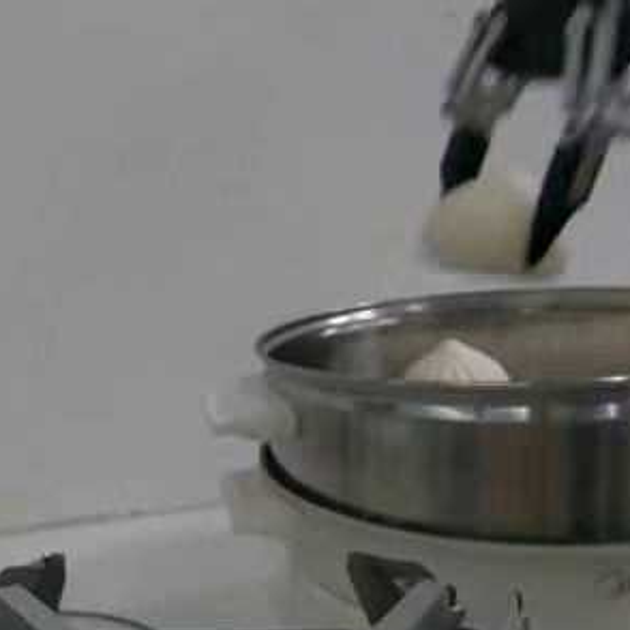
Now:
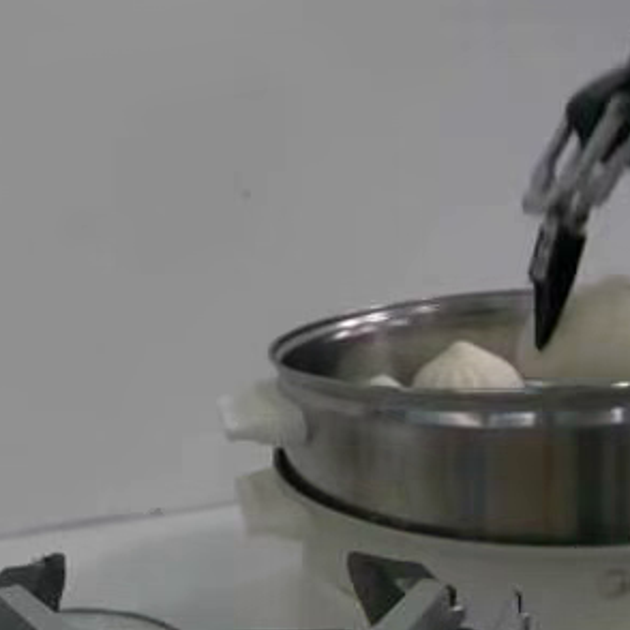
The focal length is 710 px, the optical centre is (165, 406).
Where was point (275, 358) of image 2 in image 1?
[262, 352]
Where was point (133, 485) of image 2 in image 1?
[113, 484]
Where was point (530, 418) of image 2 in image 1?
[524, 413]
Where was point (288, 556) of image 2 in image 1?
[273, 556]
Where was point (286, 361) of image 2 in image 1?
[273, 354]
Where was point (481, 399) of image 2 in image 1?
[474, 392]
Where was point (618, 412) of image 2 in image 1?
[612, 408]
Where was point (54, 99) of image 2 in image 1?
[39, 87]
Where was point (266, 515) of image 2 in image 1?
[252, 514]
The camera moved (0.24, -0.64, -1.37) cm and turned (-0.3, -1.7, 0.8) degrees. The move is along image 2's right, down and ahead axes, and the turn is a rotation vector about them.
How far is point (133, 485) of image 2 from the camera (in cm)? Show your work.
In image 1: (113, 484)
Lens distortion: small
With the camera's turn undone = (113, 484) rotated by (0.3, 1.7, -0.8) degrees = (135, 481)
Shift in y = 481 − 485 = -4 px, too small to triangulate
Depth ≈ 76.5 cm
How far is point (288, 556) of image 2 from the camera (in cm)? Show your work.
In image 1: (273, 556)
Lens distortion: small
With the camera's turn undone = (273, 556) rotated by (0.3, 1.7, -0.8) degrees = (297, 551)
Shift in x = 297 − 288 = 9 px, too small to triangulate
Depth ≈ 64.3 cm
